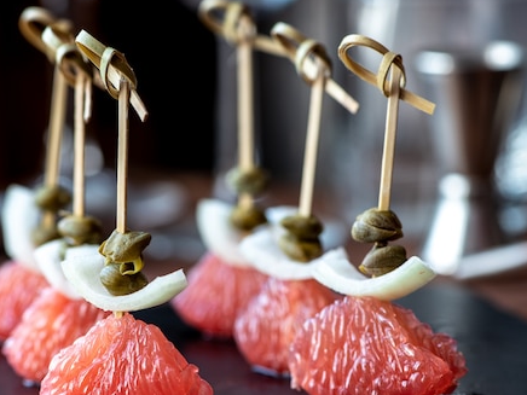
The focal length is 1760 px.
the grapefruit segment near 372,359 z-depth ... 463 millimeters.
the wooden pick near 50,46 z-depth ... 493 millimeters.
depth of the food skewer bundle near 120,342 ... 452 millimeters.
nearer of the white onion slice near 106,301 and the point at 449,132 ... The white onion slice near 106,301.
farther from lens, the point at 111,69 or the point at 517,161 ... The point at 517,161.
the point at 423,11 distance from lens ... 737 millimeters.
